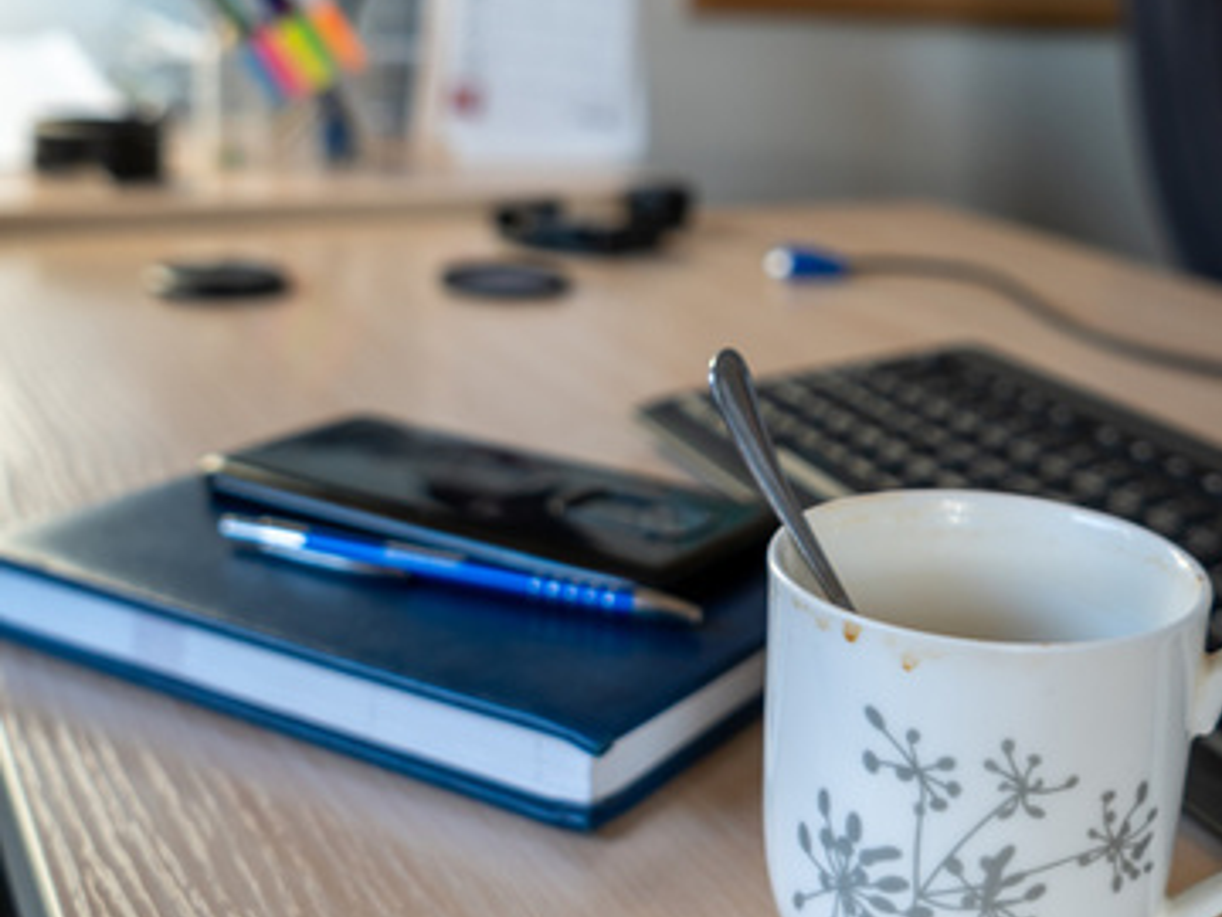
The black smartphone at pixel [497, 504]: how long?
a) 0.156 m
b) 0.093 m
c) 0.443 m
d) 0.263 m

a) 0.156 m

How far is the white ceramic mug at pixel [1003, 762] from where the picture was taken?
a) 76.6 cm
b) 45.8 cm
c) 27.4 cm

b) 45.8 cm

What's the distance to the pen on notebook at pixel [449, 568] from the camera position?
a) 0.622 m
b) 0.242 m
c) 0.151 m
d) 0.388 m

a) 0.622 m

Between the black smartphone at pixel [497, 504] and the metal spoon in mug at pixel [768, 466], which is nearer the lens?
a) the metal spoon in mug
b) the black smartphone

a) the metal spoon in mug

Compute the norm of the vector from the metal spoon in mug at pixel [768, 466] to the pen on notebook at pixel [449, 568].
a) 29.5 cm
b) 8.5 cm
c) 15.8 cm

c) 15.8 cm

